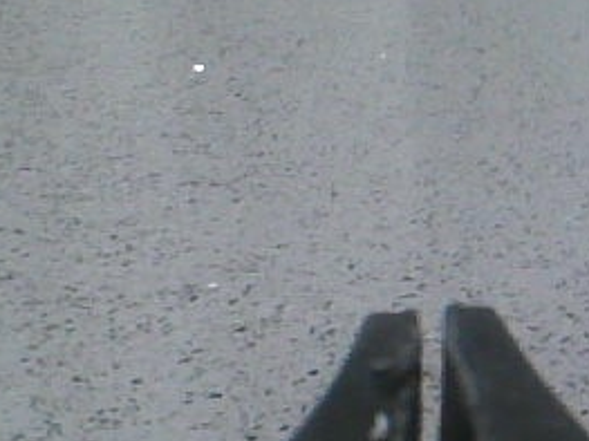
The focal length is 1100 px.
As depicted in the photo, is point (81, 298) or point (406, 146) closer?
point (81, 298)

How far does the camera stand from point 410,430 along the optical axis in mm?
89

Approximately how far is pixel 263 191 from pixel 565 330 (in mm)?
112

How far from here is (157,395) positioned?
25.6cm

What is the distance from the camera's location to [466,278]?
28.7 centimetres

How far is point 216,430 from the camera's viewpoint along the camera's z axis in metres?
0.243

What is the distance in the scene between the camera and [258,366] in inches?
10.30

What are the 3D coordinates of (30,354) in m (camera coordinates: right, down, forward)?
(-0.061, 0.031, 0.273)

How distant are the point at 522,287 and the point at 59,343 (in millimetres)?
115

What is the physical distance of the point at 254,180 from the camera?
1.137 ft

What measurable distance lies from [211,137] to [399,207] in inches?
3.24

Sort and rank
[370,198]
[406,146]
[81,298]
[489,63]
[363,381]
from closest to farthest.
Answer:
[363,381]
[81,298]
[370,198]
[406,146]
[489,63]

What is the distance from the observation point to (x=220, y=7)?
0.504m

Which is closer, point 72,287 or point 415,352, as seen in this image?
point 415,352

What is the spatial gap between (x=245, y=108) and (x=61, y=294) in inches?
4.93

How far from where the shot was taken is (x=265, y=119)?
388 mm

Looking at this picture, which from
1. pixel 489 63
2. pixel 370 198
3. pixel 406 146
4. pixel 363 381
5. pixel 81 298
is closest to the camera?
pixel 363 381

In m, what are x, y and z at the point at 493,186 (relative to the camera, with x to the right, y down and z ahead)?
(0.061, -0.010, 0.332)

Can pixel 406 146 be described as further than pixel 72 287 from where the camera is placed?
Yes

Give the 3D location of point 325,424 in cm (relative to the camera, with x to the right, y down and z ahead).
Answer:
(0.3, 1.6, 8.9)

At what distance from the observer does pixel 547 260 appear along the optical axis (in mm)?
293

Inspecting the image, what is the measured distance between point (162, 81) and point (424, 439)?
339 millimetres
